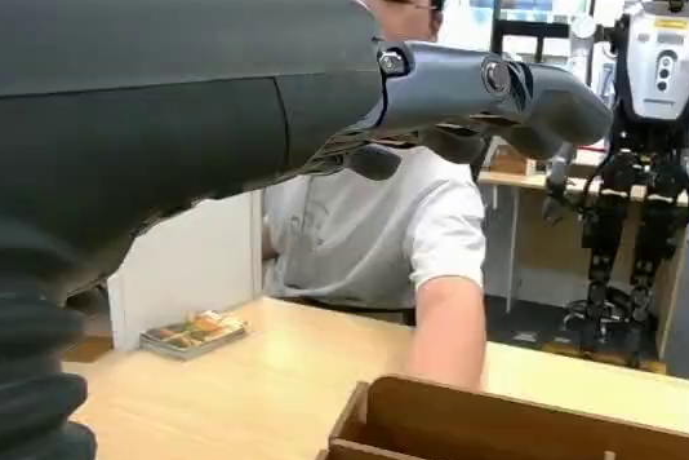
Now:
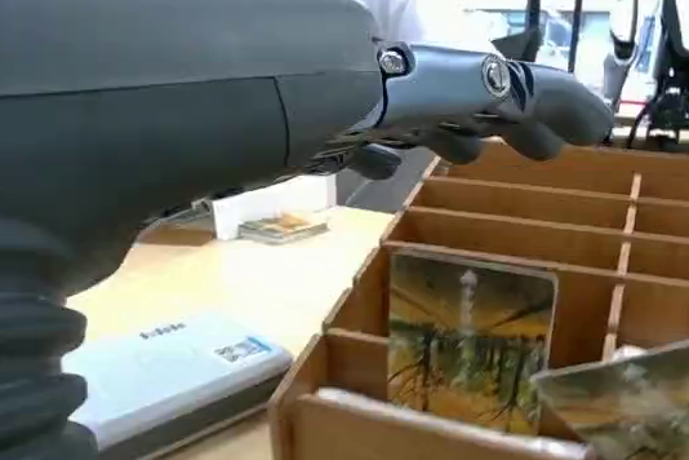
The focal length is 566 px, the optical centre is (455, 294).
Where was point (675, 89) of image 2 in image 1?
[627, 150]
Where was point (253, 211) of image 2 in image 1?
[160, 312]
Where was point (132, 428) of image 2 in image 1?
out of view
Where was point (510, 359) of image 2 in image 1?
out of view
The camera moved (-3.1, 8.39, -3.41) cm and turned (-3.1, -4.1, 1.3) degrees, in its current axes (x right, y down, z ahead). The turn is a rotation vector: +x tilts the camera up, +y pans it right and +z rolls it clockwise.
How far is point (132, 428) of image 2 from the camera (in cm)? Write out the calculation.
Same point in image 1: out of view, so can't triangulate
Depth ≈ 22.7 cm
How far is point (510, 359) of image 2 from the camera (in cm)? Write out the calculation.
Same point in image 1: out of view, so can't triangulate
Depth ≈ 17.3 cm
